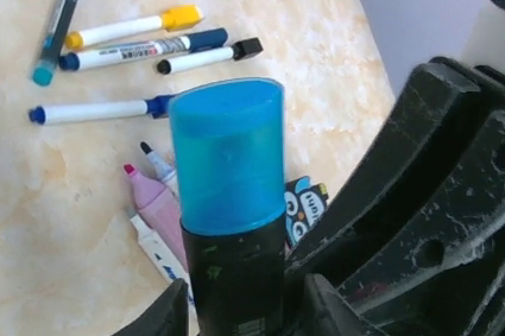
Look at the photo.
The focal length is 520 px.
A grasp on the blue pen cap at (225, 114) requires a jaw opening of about 24mm.
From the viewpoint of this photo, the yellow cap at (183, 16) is 353mm away.
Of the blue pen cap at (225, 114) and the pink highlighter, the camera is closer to the blue pen cap.
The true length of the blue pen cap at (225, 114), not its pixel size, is 35mm.
